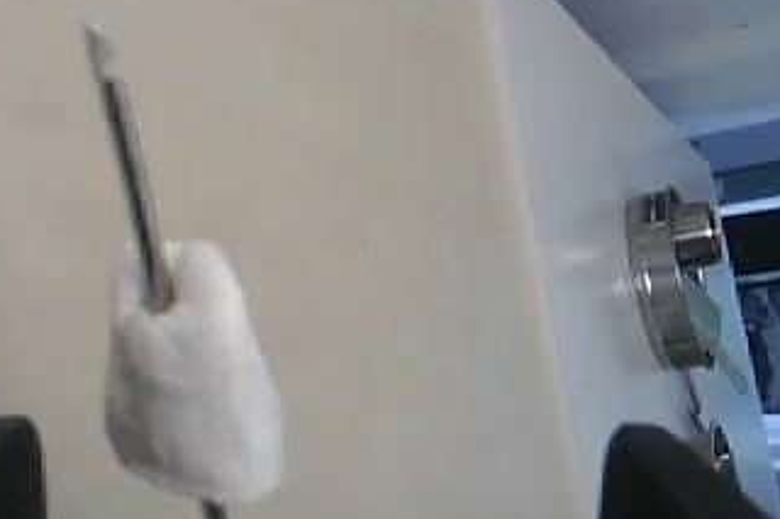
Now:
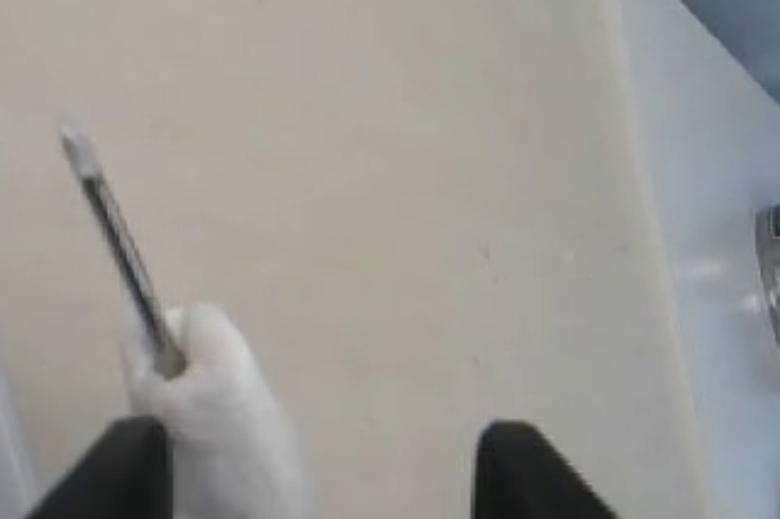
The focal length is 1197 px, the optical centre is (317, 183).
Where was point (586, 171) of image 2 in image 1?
[460, 161]
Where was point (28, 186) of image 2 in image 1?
out of view
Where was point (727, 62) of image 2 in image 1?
[599, 56]
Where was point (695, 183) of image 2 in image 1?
[567, 173]
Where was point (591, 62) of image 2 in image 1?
[466, 54]
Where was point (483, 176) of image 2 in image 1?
[359, 164]
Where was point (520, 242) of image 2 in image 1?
[394, 229]
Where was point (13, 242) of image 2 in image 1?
out of view
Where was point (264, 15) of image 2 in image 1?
[137, 1]
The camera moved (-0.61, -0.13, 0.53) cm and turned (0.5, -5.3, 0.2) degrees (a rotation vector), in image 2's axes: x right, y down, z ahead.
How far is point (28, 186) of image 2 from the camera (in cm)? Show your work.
Match in image 1: out of view, so can't triangulate
Depth by eye ≈ 32.0 cm
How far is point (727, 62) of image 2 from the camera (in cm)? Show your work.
Match in image 1: (599, 56)
Lens distortion: small
With the camera's turn undone = (599, 56) rotated by (-0.5, 5.3, -0.2) degrees = (718, 62)
Parallax in x = 718 − 727 = -9 px, too small to triangulate
Depth by eye ≈ 136.8 cm
